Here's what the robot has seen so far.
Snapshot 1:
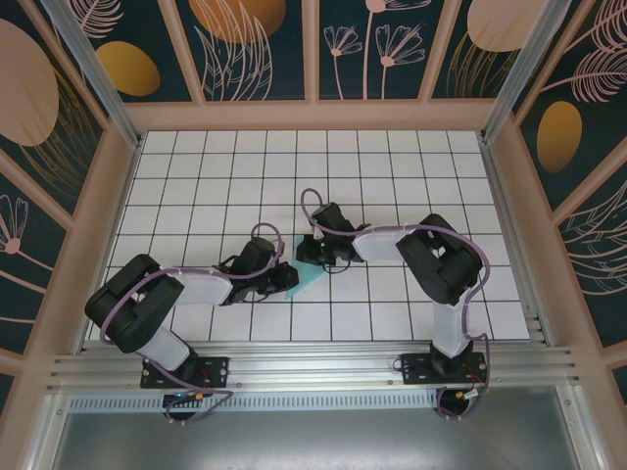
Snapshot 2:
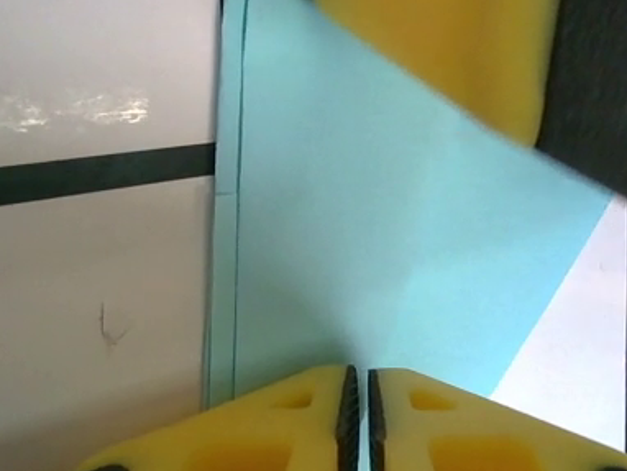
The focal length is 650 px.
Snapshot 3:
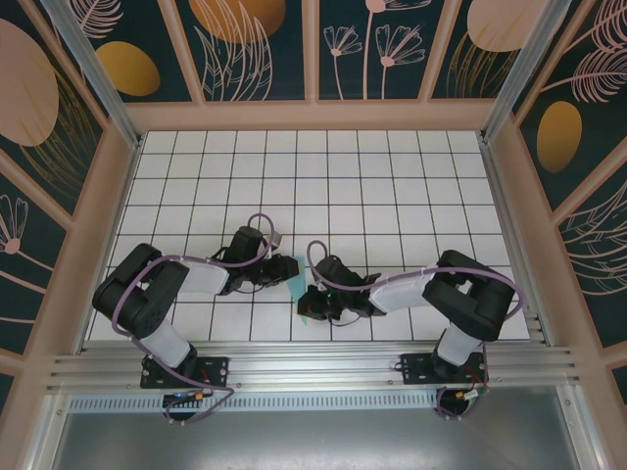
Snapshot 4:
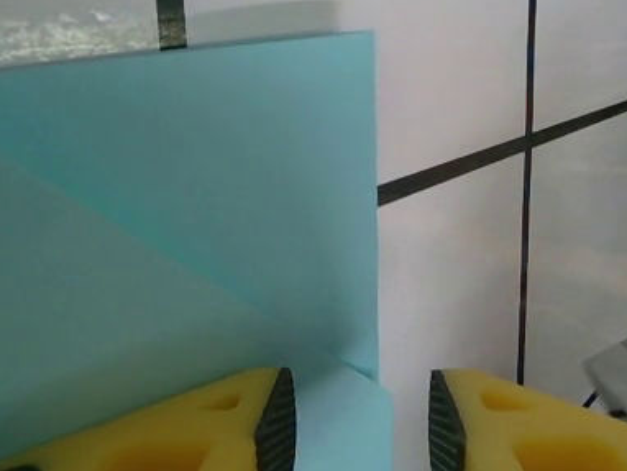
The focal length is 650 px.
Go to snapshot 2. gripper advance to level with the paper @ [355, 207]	1.4 cm
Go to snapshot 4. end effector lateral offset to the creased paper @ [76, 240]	left by 3.2 cm
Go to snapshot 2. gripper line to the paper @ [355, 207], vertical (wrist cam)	up by 2.3 cm
